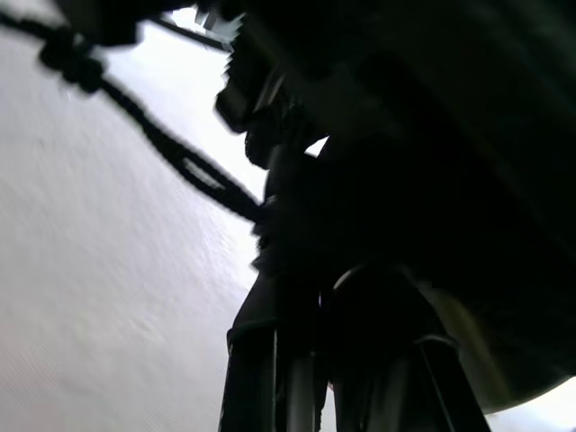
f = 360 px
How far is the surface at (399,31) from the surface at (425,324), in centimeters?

4.7

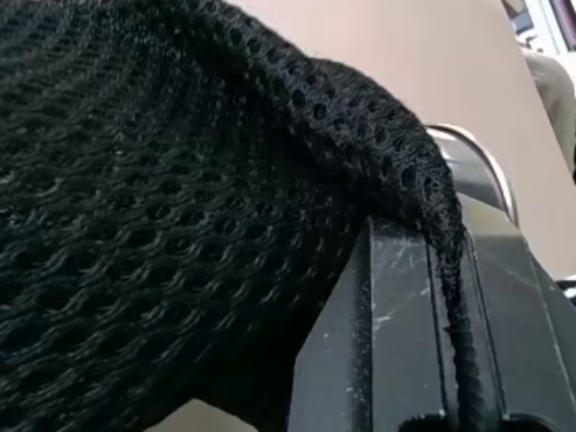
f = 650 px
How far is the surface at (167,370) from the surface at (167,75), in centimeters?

4.8

